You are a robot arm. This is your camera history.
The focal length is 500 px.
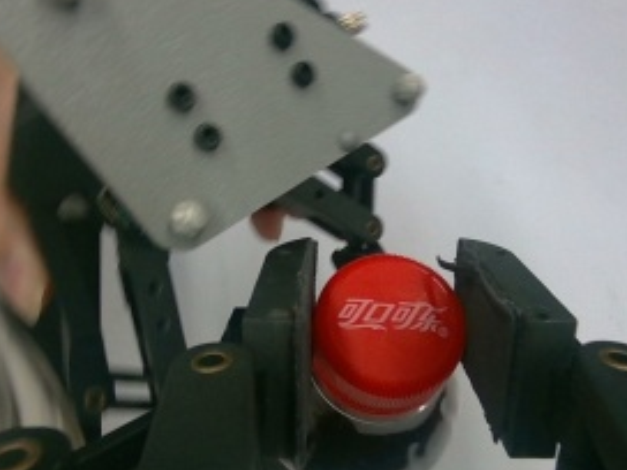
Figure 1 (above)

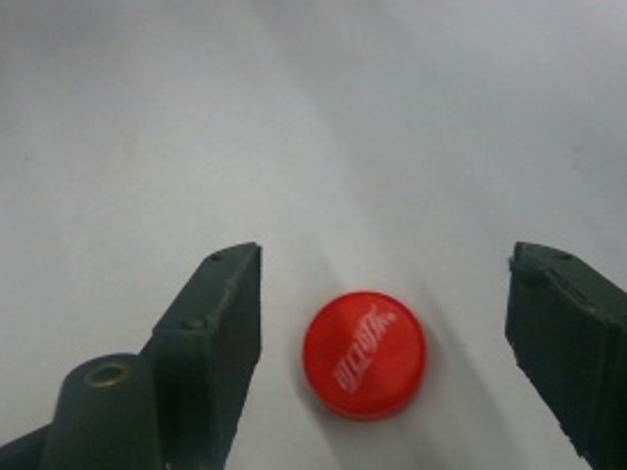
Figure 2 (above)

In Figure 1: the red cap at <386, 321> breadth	3.1 cm
